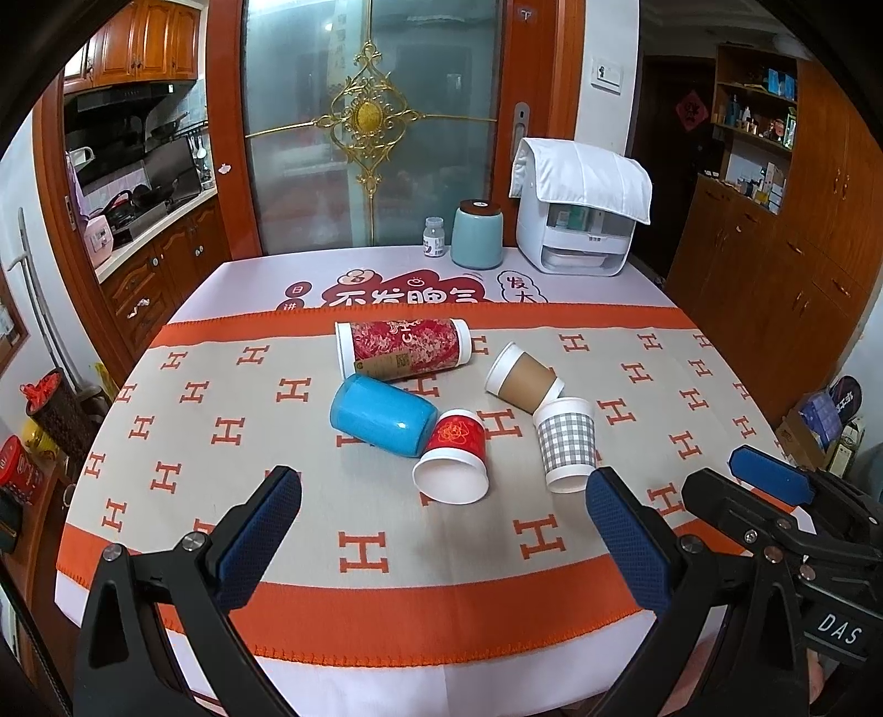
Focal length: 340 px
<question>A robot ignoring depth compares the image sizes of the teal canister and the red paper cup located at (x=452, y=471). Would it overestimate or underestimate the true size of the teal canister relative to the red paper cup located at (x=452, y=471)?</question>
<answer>underestimate</answer>
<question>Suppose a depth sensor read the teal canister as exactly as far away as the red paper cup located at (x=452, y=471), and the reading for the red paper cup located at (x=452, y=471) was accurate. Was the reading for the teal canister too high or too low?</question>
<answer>too low</answer>
